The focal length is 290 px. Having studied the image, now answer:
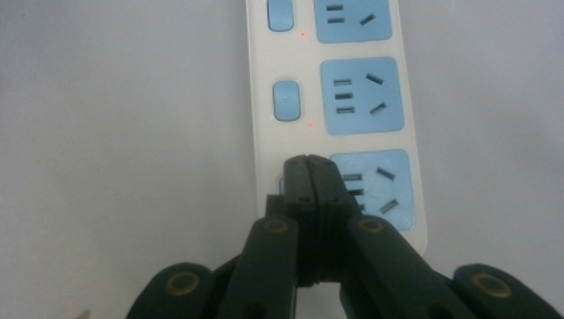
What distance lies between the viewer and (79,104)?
0.16m

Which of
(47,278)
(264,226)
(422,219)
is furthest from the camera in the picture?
(47,278)

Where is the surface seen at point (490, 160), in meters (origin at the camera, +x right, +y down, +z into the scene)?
(0.112, 0.001, 0.154)

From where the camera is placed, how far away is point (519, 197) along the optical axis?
151 millimetres

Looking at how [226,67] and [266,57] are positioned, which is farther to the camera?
[226,67]

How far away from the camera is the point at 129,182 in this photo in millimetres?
153

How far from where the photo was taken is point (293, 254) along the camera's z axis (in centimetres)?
6.2

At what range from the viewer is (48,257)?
0.487 ft

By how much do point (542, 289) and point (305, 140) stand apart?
0.14m

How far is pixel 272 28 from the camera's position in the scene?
13.5 cm

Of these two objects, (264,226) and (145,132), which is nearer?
(264,226)

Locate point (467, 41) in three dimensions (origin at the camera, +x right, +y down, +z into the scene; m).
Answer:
(0.105, -0.066, 0.161)

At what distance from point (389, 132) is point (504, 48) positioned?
0.10 m

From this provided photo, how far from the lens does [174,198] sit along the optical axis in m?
0.15

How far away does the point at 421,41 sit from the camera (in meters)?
0.16

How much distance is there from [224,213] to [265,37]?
8.9 centimetres

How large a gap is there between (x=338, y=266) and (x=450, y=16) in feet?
0.53
